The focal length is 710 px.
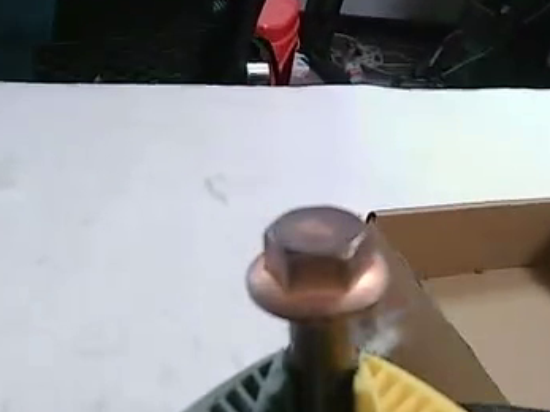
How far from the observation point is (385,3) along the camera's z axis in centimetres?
253.8

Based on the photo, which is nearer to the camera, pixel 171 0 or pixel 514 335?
pixel 514 335

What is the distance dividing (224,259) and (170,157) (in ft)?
0.34

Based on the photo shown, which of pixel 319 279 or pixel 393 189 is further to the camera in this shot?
pixel 393 189

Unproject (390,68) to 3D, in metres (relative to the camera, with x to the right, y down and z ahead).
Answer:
(0.397, -0.472, 2.443)

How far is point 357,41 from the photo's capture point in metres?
2.56

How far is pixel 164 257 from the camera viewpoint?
41.2 centimetres

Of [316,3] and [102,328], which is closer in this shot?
[102,328]

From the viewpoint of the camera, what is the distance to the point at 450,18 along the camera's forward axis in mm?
2615

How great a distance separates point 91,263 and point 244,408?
0.31 meters

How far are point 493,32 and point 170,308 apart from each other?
2075 mm

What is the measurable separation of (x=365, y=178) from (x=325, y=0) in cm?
195.8

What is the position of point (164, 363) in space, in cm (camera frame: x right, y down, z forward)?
(-5.3, 7.6, 35.3)

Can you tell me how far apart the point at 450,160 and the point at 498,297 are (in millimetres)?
165

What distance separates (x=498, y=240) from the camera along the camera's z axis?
0.45 metres

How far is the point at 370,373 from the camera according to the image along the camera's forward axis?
11.1cm

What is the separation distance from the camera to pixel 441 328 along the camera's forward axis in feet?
1.11

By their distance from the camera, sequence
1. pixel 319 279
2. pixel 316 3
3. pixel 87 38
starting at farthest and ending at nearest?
pixel 316 3 > pixel 87 38 > pixel 319 279

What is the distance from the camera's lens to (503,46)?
2.17 metres

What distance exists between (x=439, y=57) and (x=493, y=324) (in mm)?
2183

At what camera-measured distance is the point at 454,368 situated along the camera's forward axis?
0.32 m

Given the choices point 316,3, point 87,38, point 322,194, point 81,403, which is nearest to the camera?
point 81,403

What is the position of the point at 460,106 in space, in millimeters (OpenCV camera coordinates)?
(178, -96, 677)
